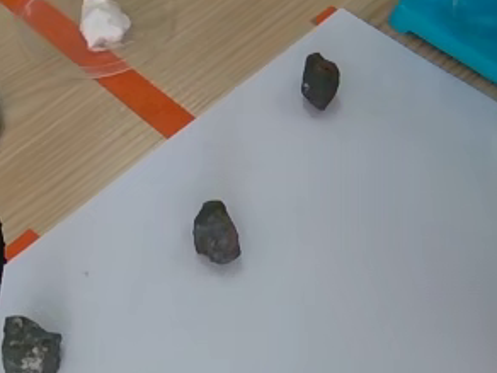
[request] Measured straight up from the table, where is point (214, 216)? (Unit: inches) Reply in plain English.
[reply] Point (214, 216) is 0.9 in above the table.
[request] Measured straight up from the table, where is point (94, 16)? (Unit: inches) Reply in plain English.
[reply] Relative to the table, the height of point (94, 16) is 0.6 in.
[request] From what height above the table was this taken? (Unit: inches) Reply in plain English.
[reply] The camera is 10.7 in above the table.
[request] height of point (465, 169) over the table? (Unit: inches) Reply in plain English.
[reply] Point (465, 169) is 0.0 in above the table.
